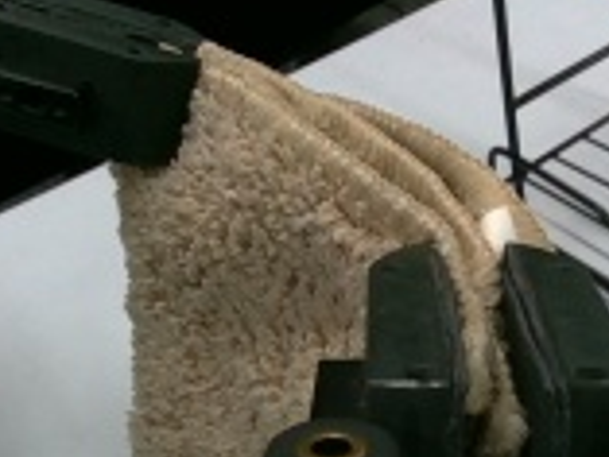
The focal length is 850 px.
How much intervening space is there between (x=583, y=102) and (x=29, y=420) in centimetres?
29.6

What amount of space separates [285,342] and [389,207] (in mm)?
37

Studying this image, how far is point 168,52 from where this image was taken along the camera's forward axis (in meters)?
0.16

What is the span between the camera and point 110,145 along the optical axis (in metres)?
0.17

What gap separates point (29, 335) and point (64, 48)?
25.1cm

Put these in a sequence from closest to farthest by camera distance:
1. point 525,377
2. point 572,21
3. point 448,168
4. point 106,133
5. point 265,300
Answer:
point 525,377 → point 448,168 → point 265,300 → point 106,133 → point 572,21

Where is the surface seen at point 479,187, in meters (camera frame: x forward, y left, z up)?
(0.115, -0.024, 0.006)

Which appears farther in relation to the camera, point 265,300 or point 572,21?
point 572,21

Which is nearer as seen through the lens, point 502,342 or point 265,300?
point 502,342

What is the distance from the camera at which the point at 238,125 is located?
0.15 meters

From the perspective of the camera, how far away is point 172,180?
6.53 inches

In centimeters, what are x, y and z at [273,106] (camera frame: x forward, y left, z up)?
(14.2, 0.5, 2.0)

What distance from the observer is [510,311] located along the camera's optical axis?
0.09 metres

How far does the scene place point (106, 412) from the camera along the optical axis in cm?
33.5

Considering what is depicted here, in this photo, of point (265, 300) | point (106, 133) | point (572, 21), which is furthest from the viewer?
point (572, 21)

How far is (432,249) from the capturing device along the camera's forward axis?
100mm

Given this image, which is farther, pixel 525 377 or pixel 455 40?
pixel 455 40

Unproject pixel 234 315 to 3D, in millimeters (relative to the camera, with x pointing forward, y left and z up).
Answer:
(154, 12, -16)

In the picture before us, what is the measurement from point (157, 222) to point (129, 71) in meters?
0.03

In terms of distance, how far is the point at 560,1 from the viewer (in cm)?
50.3

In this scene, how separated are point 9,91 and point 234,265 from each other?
5.3 cm

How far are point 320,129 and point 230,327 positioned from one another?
0.04 meters

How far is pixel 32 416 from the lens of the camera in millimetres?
344
